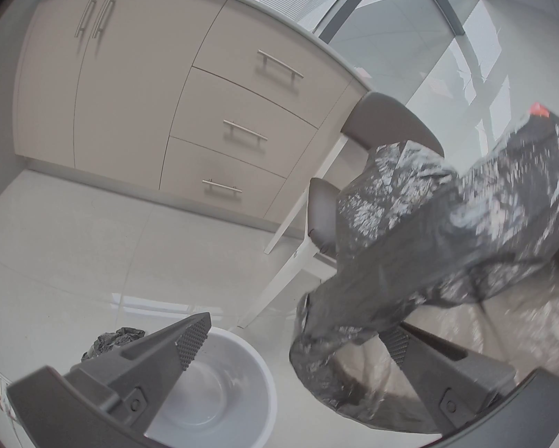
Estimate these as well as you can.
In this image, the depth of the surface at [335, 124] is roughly 578 millimetres.
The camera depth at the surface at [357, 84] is 482 millimetres.
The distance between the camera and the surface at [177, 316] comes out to 449 millimetres.
